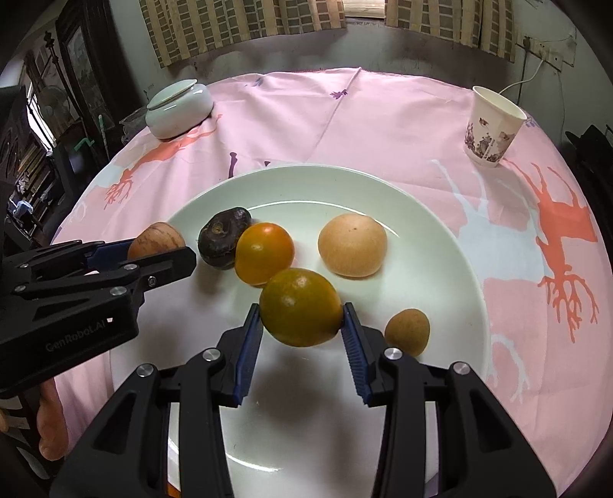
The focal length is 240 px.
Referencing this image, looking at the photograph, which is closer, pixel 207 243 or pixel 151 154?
pixel 207 243

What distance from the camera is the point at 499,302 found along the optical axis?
0.423ft

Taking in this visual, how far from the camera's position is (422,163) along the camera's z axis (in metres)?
0.219

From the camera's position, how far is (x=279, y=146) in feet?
0.882

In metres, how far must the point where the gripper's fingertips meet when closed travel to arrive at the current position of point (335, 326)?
0.028

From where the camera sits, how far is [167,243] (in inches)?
4.75

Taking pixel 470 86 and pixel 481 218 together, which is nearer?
pixel 481 218

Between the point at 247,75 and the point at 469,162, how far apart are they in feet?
1.780

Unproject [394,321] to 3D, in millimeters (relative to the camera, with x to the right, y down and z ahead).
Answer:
(51, 39, 120)

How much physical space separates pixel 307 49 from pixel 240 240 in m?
0.983

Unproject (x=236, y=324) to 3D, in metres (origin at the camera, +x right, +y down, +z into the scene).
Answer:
(-0.046, 0.051, 0.153)

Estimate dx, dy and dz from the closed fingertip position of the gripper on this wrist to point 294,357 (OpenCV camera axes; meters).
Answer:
(-0.007, 0.031, 0.007)

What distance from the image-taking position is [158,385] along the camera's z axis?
2.24 inches

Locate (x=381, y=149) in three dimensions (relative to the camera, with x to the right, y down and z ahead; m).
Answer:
(0.089, -0.114, 0.240)

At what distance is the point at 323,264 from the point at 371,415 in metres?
0.107

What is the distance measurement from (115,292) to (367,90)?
431 mm

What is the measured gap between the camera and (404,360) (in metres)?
0.069

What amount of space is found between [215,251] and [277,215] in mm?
58

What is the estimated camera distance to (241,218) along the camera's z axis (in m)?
0.170

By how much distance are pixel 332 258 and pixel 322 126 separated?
8.39 inches

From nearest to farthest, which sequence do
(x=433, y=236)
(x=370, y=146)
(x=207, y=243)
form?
(x=433, y=236), (x=207, y=243), (x=370, y=146)

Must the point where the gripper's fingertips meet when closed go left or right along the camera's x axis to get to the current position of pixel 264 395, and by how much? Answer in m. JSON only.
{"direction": "left", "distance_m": 0.025}

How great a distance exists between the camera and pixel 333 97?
320mm

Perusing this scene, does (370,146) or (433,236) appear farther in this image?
(370,146)

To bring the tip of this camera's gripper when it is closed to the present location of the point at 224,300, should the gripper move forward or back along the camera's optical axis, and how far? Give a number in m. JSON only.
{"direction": "forward", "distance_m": 0.035}

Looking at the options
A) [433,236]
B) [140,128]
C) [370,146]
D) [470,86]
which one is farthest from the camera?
[140,128]

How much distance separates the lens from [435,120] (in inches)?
10.30
